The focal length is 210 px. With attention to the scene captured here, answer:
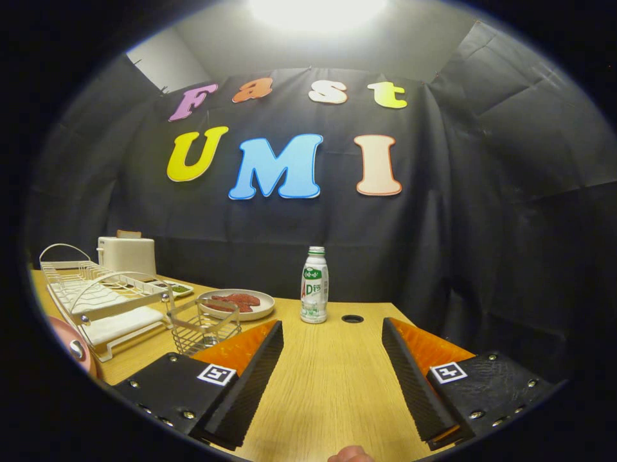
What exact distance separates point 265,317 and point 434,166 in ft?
2.61

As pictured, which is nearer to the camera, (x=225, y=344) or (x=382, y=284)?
(x=225, y=344)

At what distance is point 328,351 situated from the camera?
0.932ft

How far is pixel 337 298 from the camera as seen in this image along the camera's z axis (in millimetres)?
651

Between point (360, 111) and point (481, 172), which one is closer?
point (481, 172)

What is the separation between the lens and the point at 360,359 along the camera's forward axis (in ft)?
0.83

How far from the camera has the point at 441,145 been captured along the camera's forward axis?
0.65 metres

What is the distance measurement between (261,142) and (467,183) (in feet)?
2.57

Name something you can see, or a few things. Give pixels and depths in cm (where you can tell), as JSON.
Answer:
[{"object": "wooden table", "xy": [328, 384], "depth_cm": 18.8}, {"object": "white toaster", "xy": [127, 254]}, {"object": "white-and-green bottle", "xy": [313, 286], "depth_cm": 43.1}, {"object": "white wire dish rack", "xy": [103, 301]}, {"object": "small wire basket", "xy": [203, 324]}]

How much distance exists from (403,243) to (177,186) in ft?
3.08

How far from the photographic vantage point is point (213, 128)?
0.79 metres

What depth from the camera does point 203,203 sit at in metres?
0.74

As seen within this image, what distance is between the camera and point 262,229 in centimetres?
70.4

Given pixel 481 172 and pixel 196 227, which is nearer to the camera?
pixel 481 172

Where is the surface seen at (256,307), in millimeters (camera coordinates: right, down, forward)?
(-137, 219, 494)

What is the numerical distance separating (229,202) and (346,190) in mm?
417

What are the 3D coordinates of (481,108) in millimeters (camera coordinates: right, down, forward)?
(624, -557, 446)

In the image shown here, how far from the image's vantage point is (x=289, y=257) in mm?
683
